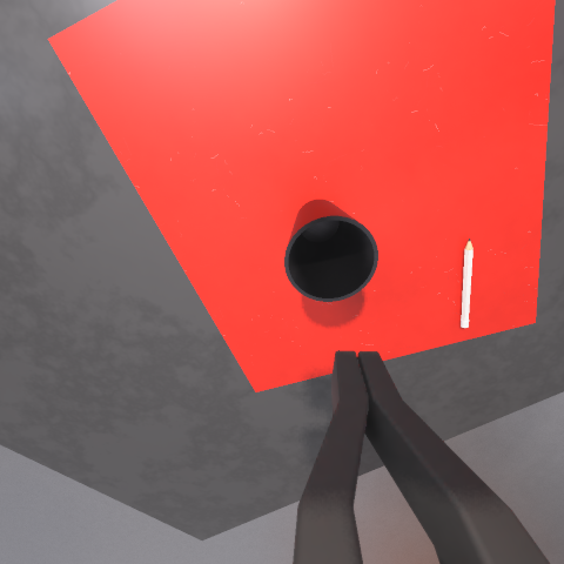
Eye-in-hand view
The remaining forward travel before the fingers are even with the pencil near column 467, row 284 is 0.193 m.
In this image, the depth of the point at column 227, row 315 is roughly 0.355 m.
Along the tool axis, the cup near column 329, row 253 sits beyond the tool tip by 0.170 m.
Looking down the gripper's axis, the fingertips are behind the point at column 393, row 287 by 0.201 m.
